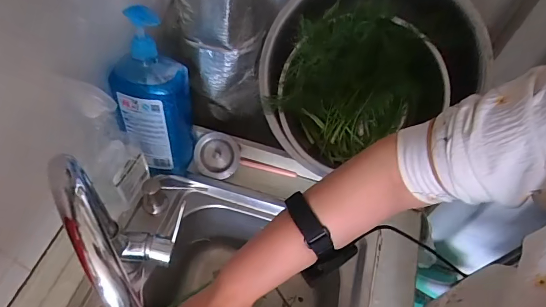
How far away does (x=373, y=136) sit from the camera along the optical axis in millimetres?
696

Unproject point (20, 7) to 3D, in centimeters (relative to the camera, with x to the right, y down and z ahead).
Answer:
(-28.6, -16.5, 42.9)

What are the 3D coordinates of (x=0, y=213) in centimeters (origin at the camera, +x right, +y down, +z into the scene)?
(-41.2, 9.0, 56.9)

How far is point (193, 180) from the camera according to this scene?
0.688 meters

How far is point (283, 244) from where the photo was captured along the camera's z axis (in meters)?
0.398

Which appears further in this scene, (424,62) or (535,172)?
(424,62)

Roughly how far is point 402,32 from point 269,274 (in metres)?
0.429

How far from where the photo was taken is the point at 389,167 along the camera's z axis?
387mm

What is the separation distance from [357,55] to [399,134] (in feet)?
0.886

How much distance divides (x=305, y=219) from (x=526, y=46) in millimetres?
572

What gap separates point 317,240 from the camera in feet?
1.283

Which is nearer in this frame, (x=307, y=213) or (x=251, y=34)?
(x=307, y=213)

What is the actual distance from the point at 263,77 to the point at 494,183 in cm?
47.5

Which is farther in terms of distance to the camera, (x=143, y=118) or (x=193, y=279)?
(x=193, y=279)

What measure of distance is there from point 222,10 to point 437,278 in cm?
104.6

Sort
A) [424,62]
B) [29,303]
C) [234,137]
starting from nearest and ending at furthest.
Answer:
[29,303] → [424,62] → [234,137]

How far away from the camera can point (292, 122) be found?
2.298 feet

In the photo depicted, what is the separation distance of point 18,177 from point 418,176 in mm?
561

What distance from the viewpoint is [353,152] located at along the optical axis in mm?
694

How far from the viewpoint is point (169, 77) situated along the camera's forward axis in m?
0.567

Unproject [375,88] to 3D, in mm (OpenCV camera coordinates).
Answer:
(182, -116, 678)

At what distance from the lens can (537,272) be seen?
0.898ft

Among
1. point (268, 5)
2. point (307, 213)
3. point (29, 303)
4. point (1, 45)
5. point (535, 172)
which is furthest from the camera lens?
point (268, 5)
